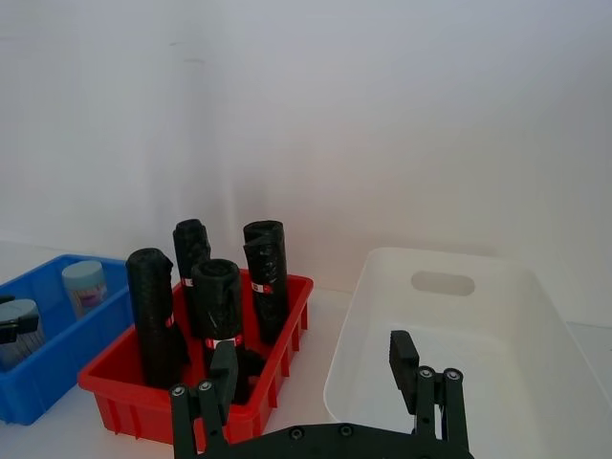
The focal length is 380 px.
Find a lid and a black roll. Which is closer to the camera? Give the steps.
Lid: pixel (83, 274), depth: about 50.4 cm
Black roll: pixel (264, 236), depth: about 42.5 cm
Comparison: 42.5 < 50.4
Closer to the camera: black roll
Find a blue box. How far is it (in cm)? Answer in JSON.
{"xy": [36, 382], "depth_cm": 37.6}
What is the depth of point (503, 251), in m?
0.522
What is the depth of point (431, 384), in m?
0.141
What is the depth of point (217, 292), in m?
0.335
